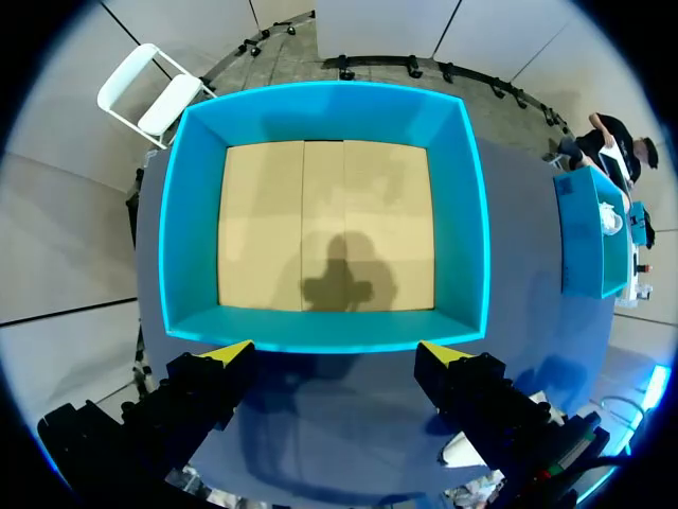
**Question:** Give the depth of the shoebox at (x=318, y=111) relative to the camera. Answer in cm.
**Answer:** 26.0

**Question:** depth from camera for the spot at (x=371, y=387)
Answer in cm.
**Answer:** 34.3

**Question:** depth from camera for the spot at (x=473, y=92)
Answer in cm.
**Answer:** 114.3

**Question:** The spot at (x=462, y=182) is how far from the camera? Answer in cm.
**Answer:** 23.9

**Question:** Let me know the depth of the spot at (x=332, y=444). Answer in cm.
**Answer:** 34.2

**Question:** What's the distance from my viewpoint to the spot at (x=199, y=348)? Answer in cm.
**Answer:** 34.0

